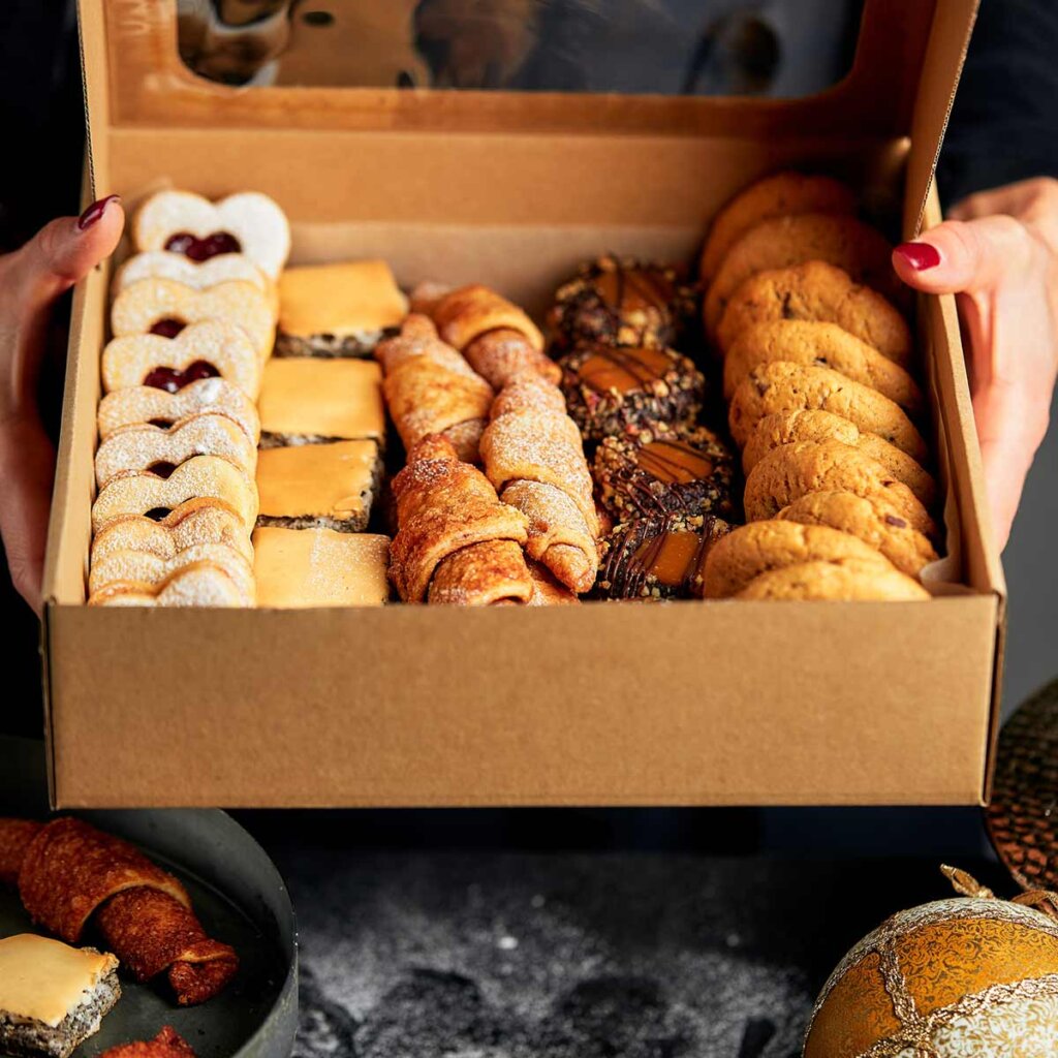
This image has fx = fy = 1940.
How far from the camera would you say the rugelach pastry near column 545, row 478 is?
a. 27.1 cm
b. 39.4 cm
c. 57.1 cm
c
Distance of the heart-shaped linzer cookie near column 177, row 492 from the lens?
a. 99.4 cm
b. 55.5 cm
b
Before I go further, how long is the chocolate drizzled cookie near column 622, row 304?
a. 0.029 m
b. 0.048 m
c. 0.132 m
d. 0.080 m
b
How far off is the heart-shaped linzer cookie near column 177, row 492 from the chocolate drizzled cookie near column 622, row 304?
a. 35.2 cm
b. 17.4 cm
b
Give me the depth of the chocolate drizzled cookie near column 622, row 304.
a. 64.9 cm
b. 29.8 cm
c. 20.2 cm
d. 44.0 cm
a
